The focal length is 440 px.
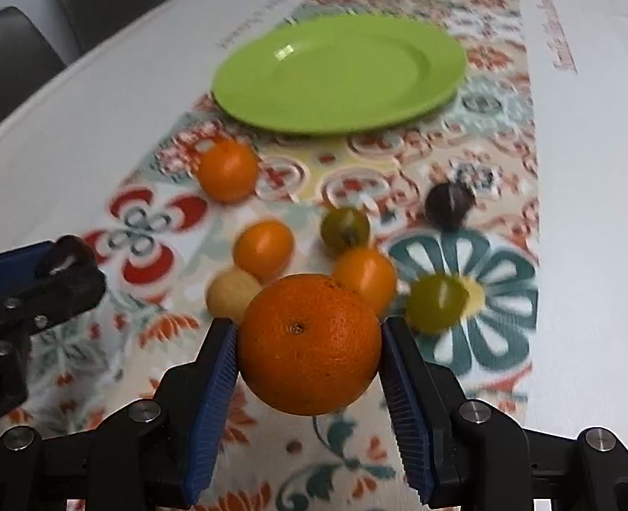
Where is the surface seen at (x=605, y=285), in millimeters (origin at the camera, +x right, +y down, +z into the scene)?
(156, 20, 197)

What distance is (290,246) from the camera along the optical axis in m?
0.227

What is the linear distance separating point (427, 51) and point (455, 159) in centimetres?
14.2

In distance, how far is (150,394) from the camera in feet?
0.646

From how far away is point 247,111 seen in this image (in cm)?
31.7

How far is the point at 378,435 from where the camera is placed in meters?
0.173

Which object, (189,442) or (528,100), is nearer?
(189,442)

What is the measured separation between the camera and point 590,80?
1.058 ft

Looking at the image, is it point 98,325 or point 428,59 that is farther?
point 428,59

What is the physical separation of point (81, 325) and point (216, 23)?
0.462 m

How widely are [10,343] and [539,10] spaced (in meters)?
0.604

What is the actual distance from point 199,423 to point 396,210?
0.199m

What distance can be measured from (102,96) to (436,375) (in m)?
0.475

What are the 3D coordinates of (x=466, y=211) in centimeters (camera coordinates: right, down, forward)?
(8.2, -2.3, 22.6)

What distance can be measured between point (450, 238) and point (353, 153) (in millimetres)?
97

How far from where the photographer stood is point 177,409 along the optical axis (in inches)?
3.06

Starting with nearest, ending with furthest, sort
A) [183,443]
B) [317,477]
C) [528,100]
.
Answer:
[183,443]
[317,477]
[528,100]

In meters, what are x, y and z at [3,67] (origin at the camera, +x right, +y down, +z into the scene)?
(-0.655, -0.376, 0.686)

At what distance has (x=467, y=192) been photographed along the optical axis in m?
0.227

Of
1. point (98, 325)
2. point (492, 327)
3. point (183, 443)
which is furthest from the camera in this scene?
point (98, 325)

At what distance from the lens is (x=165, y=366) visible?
0.207 m

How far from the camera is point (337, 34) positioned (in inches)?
15.91
